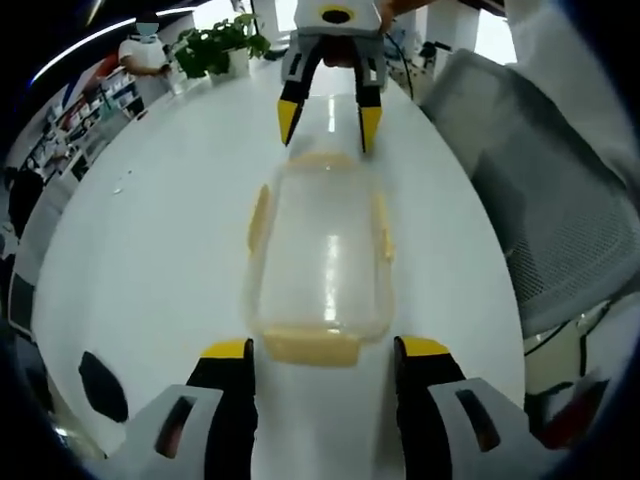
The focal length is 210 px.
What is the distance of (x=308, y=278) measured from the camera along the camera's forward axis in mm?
164

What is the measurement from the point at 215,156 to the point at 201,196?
0.275 feet

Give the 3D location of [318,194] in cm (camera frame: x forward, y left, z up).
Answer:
(20.9, 0.7, 4.6)

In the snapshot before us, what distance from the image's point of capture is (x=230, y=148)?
0.888 feet

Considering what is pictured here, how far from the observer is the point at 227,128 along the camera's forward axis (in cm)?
31.1

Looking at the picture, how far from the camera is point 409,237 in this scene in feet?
0.589

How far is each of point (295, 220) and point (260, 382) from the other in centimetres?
14.1

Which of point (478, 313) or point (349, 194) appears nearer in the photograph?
point (478, 313)

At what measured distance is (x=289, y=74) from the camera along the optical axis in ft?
0.529

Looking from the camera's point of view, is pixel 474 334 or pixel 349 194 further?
pixel 349 194

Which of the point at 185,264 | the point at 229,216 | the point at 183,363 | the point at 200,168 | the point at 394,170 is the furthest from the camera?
the point at 200,168

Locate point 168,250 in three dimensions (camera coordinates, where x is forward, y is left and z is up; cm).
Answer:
(18.3, 16.9, -1.0)

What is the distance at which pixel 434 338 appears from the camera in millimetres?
133

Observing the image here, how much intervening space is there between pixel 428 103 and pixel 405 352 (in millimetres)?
441

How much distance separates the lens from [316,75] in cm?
46.3

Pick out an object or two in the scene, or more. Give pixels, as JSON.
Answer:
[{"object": "side latches", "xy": [260, 215]}, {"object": "mesh chair", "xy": [560, 220]}]

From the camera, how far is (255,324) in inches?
5.73

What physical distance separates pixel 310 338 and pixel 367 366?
45 millimetres
